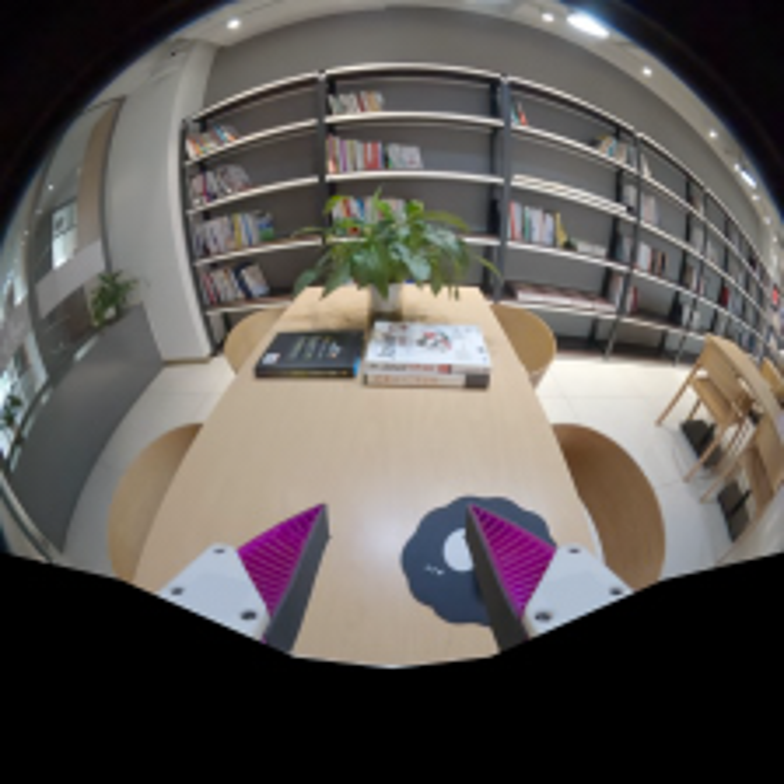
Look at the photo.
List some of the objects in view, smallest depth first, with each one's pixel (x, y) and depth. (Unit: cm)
- dark blue scalloped mat: [449, 593], 31.4 cm
- white round object: [456, 554], 35.7 cm
- wooden chair: [617, 498], 48.0 cm
- white book: [393, 379], 64.5 cm
- white book: [393, 344], 68.6 cm
- black book: [327, 351], 71.1 cm
- green potted plant: [411, 243], 72.5 cm
- wooden chair: [239, 344], 94.8 cm
- wooden chair: [530, 337], 98.7 cm

